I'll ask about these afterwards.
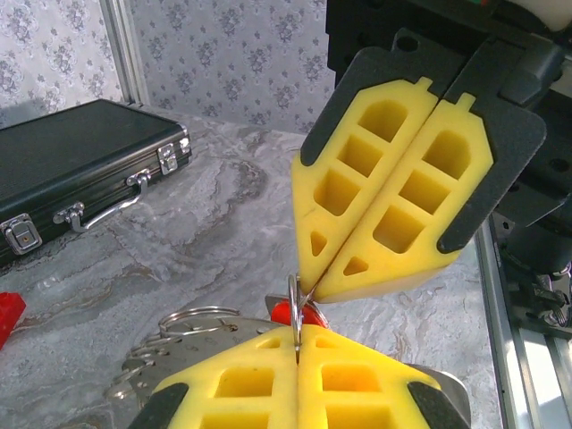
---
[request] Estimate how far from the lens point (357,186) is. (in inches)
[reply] 3.8
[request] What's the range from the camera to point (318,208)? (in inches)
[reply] 3.8
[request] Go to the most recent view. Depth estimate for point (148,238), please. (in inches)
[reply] 16.2
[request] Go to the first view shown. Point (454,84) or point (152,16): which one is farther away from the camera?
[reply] point (152,16)
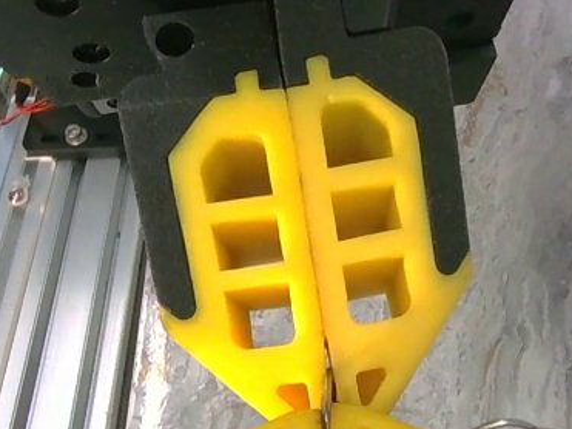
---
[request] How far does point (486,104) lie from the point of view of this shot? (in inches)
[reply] 14.9
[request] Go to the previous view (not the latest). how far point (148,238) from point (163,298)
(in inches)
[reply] 3.8
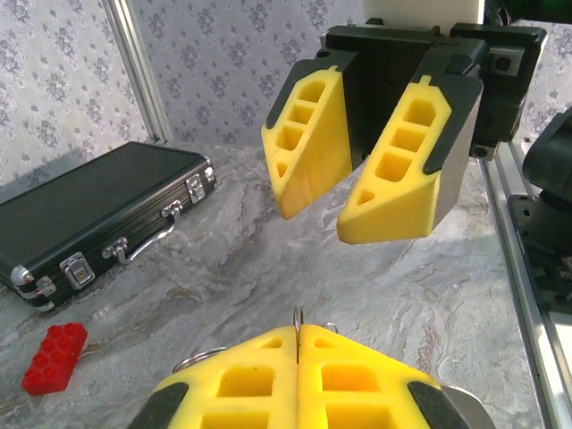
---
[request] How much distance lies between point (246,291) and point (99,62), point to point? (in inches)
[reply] 24.1
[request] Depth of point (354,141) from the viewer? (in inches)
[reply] 7.1
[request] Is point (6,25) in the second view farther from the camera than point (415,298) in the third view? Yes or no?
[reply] no
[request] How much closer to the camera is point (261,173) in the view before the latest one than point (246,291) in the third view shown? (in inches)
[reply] 11.7
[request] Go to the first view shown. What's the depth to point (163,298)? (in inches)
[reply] 13.6
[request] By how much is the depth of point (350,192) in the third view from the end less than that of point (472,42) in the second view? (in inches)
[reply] 1.5
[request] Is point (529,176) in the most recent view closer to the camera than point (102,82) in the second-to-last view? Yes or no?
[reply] no
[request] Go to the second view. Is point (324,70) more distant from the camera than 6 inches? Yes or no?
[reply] no
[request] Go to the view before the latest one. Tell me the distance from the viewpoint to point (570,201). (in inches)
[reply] 13.2
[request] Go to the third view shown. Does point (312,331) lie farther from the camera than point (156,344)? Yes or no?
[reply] no
